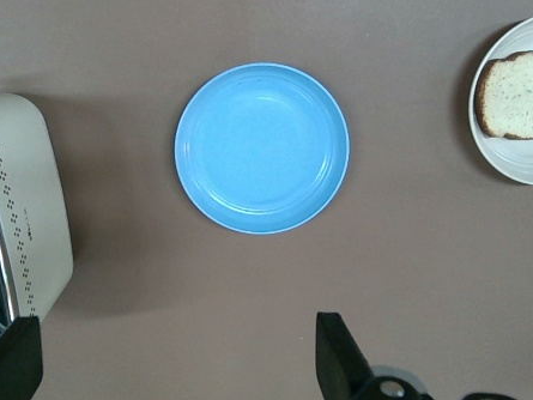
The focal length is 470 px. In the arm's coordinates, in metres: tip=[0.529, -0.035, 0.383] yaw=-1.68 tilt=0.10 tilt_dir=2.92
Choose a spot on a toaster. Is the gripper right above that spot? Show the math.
Toaster: at (28, 202)
Where the gripper would land: (206, 138)
Gap right in the picture ≈ -0.170 m
Gap up in the picture ≈ -0.041 m
Picture right, in the arm's axes = (cos(yaw), sin(yaw)) = (cos(-1.68), sin(-1.68)) = (-0.109, -0.994)
Picture up, in the arm's axes = (-sin(yaw), cos(yaw)) = (0.994, -0.109)
Move = gap right · picture right + gap up · picture up = -0.170 · (-0.109, -0.994) + (-0.041) · (0.994, -0.109) = (-0.022, 0.173) m
New position = tip + move = (0.529, -0.035) + (-0.022, 0.173) = (0.507, 0.138) m
Length of the move = √((-0.022)² + 0.173²) = 0.174 m
Lined up (within 0.02 m)? 0.174 ≥ 0.02, so no
